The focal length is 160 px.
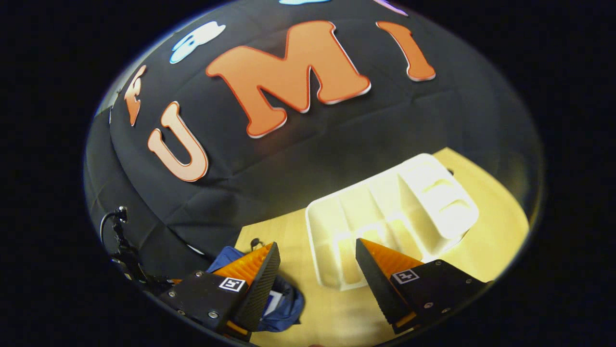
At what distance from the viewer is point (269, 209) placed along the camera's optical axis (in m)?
0.649

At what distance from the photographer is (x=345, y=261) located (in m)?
0.380

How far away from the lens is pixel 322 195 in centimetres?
61.7

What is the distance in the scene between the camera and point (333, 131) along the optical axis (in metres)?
0.423

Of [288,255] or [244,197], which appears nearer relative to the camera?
[288,255]

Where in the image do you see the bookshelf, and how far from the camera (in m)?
(394, 212), 0.416 m

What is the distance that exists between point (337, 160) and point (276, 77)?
0.337 m

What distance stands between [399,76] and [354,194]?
1.358 ft

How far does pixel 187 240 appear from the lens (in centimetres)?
61.4

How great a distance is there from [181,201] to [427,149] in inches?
43.86

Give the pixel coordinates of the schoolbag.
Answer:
(288, 303)

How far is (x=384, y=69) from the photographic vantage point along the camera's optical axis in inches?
11.41

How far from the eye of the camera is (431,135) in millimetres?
441

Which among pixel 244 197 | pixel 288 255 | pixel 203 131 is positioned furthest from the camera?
pixel 244 197

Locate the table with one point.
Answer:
(495, 217)

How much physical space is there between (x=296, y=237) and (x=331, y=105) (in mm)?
523

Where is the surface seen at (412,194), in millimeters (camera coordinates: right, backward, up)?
(250, -315, -48)

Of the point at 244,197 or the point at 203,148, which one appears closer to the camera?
the point at 203,148

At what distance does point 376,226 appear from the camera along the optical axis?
42.5cm

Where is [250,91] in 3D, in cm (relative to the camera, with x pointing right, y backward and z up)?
(-15.0, -32.2, 24.9)
